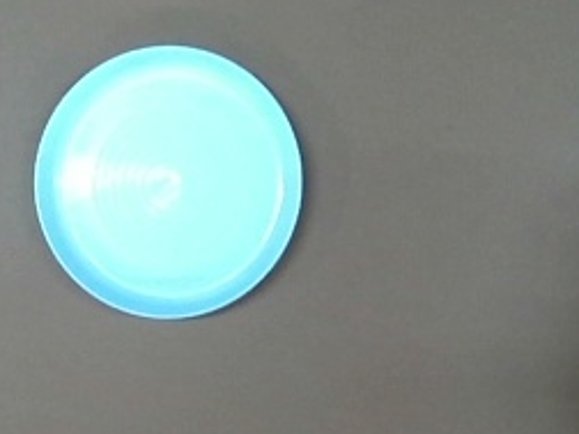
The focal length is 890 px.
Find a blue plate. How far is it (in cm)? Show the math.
Pixel: (166, 157)
Edge pixels: (168, 47), (168, 318)
Span in pixels = 318 - 47 = 271 px
Real span: about 18.5 cm
Depth = focal length * real span / span in pixels = 890 * 18.5 / 271 = 60.8 cm
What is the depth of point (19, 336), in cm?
65.1
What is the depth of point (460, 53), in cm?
60.2
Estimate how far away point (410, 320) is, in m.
0.624
